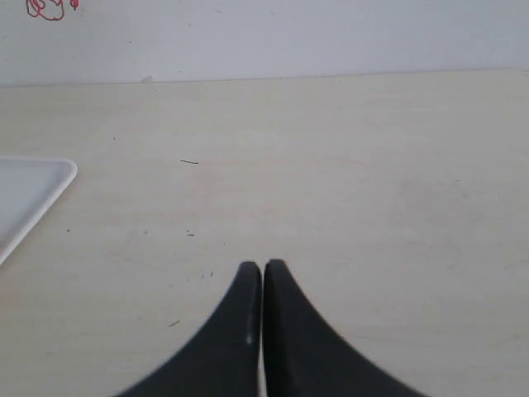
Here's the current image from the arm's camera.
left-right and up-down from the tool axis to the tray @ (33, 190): left 24.6cm; down 9.3cm
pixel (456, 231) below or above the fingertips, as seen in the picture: above
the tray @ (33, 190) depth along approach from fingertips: 31.7cm
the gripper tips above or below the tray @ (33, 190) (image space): below
